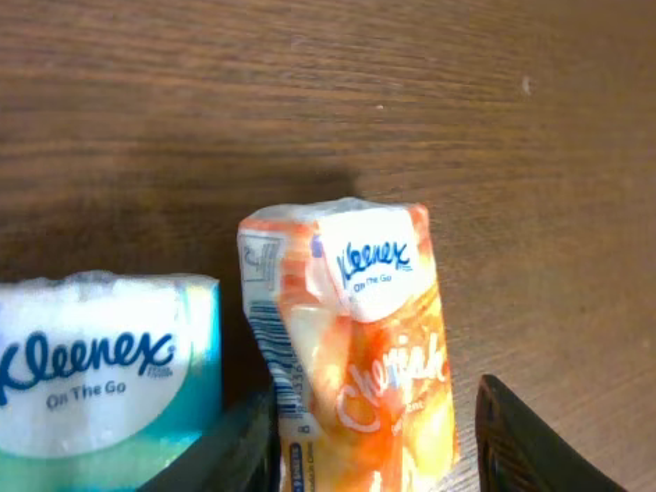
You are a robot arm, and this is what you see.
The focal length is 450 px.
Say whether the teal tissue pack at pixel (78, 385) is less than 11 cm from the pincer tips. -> Yes.
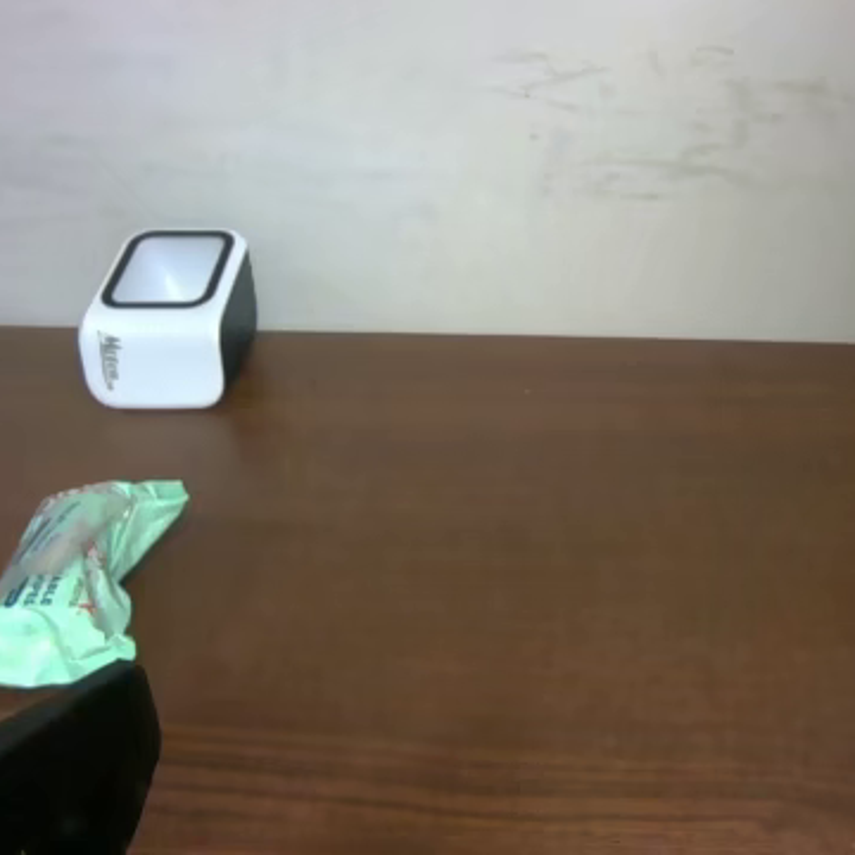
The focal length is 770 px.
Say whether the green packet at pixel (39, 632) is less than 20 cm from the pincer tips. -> No.
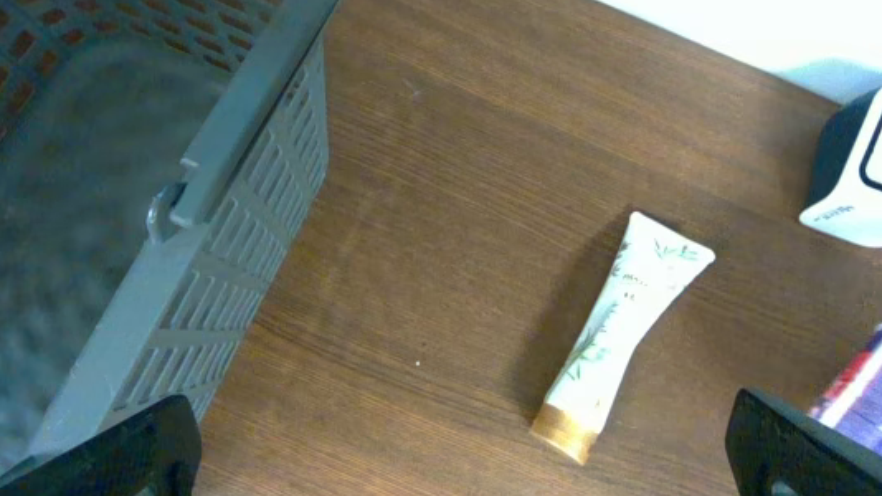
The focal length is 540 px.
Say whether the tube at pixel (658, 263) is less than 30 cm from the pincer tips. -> No.
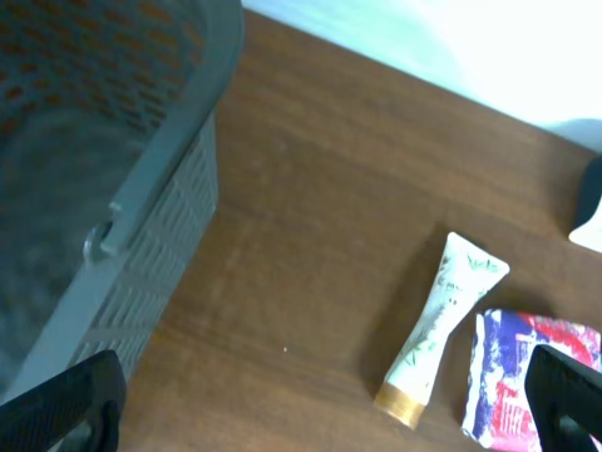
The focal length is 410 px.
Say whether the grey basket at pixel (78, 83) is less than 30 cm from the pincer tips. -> No.
